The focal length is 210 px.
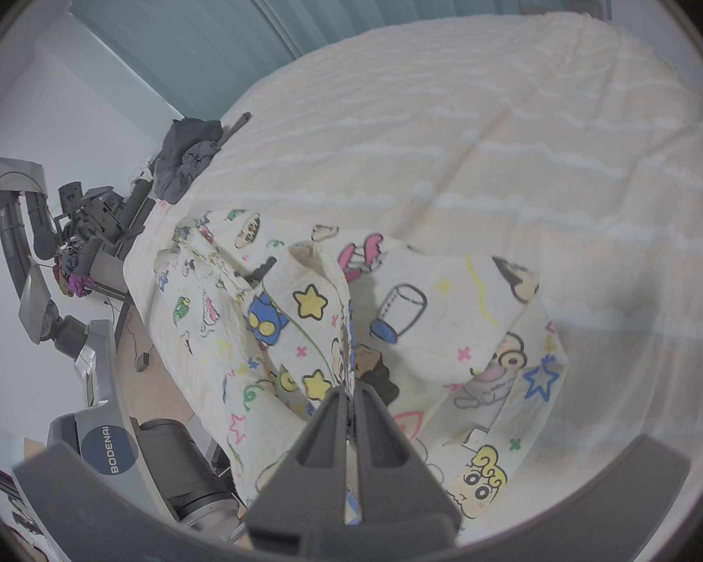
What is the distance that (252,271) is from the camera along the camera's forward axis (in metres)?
0.226

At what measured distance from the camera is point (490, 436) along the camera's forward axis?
100 millimetres

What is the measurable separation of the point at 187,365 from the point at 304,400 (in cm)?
21.1

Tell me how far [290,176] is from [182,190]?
0.550 meters

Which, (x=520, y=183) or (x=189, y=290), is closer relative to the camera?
(x=520, y=183)

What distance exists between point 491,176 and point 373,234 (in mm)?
120

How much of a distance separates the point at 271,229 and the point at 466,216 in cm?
20.6

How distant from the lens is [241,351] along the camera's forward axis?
0.162 metres

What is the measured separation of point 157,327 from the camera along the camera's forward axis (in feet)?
1.033

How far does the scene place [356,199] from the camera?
21.2 cm

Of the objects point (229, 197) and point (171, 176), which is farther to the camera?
point (171, 176)

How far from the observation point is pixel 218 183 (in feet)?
1.356

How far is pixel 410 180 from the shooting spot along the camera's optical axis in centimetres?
19.2

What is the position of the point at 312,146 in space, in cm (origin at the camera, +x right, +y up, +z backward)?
(-5.9, 20.9, -28.9)

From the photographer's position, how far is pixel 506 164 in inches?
5.96

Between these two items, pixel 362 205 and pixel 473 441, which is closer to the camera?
pixel 473 441

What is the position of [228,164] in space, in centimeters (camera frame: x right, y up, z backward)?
(-30.5, 28.9, -43.5)

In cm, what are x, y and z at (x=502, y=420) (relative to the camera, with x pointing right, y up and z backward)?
(9.5, -8.7, -10.0)

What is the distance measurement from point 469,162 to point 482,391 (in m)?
0.193

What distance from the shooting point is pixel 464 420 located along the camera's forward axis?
11.0cm

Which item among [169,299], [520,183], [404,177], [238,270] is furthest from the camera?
[169,299]

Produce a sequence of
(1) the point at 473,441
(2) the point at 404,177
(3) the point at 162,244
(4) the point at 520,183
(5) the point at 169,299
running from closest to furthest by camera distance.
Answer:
(1) the point at 473,441
(4) the point at 520,183
(2) the point at 404,177
(5) the point at 169,299
(3) the point at 162,244

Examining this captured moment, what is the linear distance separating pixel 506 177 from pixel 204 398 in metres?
0.399
